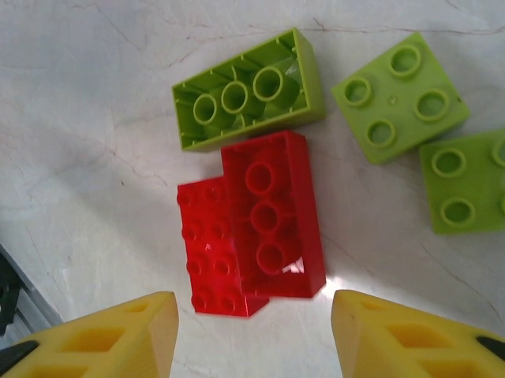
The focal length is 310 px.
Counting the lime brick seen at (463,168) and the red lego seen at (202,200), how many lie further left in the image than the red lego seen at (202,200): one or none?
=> none
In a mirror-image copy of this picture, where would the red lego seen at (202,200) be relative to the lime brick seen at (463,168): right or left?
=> right
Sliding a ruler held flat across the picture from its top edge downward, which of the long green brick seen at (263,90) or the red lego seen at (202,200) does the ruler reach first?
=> the long green brick
